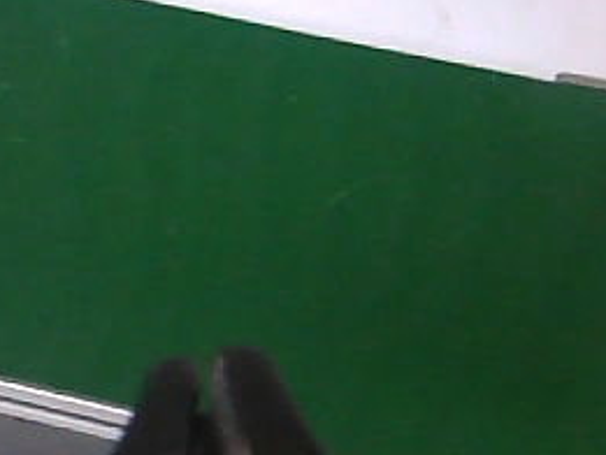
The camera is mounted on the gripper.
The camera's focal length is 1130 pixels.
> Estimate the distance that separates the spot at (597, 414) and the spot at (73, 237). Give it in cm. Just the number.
15.1
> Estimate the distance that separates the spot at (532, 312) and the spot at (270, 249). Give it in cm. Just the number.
7.5
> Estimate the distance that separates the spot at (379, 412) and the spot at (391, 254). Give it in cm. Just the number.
4.9
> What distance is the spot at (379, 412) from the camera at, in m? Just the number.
0.306
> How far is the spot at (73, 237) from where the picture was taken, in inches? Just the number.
12.9
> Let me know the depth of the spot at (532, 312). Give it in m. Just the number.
0.327
